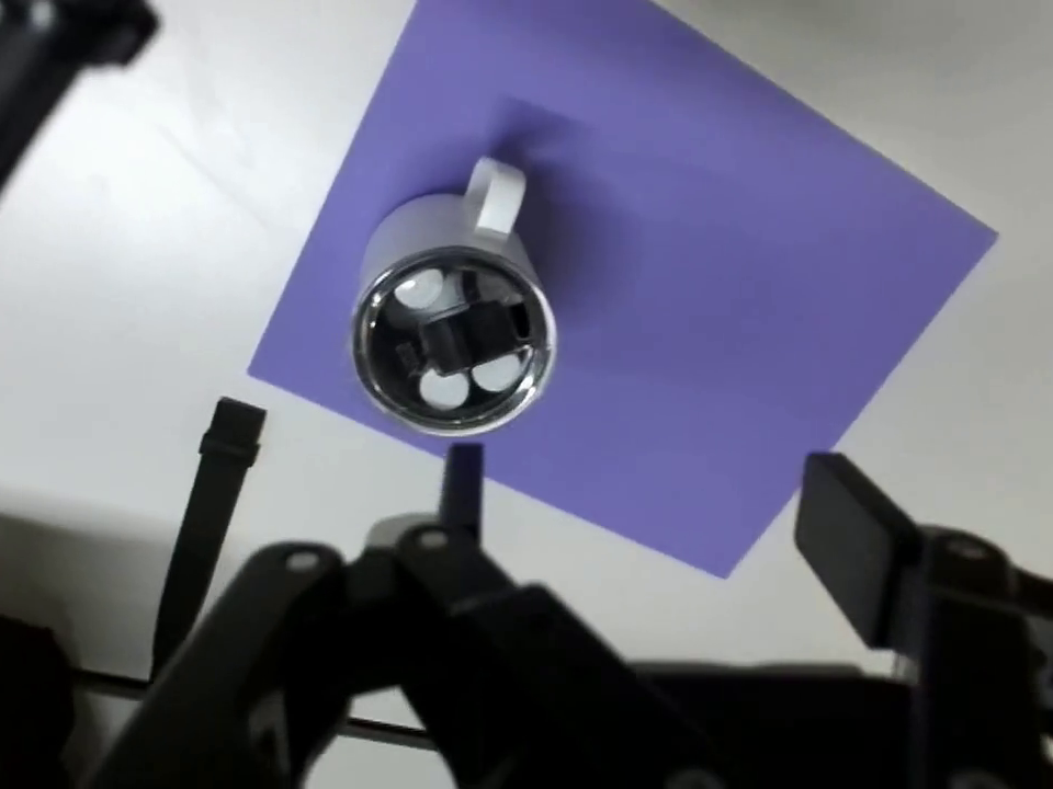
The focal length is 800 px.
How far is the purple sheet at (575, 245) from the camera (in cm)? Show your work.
Physical span ≈ 32.5 cm
Edges: (356, 145), (879, 385)
Span in pixels = sqrt((879 - 356)^2 + (385 - 145)^2) = 575 px
Distance from the camera = focal length * physical span / span in pixels = 800 * 32.5 / 575 = 45.2 cm
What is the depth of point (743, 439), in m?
0.483
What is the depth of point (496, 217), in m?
0.325
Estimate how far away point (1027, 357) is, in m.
0.476
